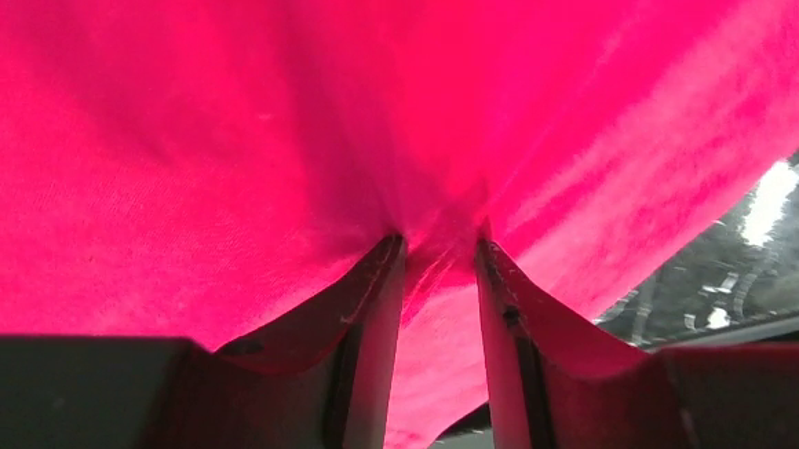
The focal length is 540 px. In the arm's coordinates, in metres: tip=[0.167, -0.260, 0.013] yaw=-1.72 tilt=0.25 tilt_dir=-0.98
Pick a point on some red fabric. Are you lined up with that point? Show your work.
Red fabric: pixel (283, 55)
Spot straight below the gripper: (436, 250)
Offset right in the image ≈ -0.030 m
Offset up in the image ≈ 0.062 m
Image right, in the arm's axes = (cos(yaw), sin(yaw)) = (cos(-1.72), sin(-1.72)) = (-0.149, -0.989)
Image up, in the arm's axes = (-sin(yaw), cos(yaw)) = (0.989, -0.149)
Move = offset right × image right + offset up × image up = -0.030 × (-0.149, -0.989) + 0.062 × (0.989, -0.149) = (0.066, 0.020) m
Target = tip + move = (0.167, -0.260) + (0.066, 0.020) = (0.233, -0.240) m
Distance to move = √(0.066² + 0.020²) = 0.069 m
Lined up (within 0.02 m)? 0.069 ≥ 0.02, so no
